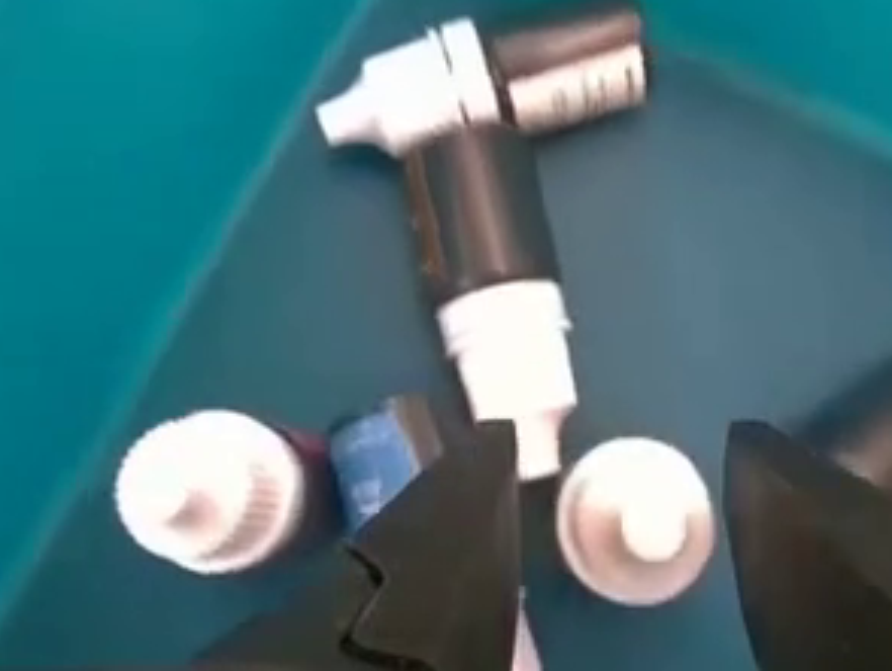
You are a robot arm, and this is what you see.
If this camera image were flipped horizontally once, which side of the small bottle seen at <535, 68> would the white cap seen at <210, 469> be on: left or right?

right

With x increasing to the right across the image, is the x-coordinate of the small bottle seen at <535, 68> greater than that of the white cap seen at <210, 469>?

yes

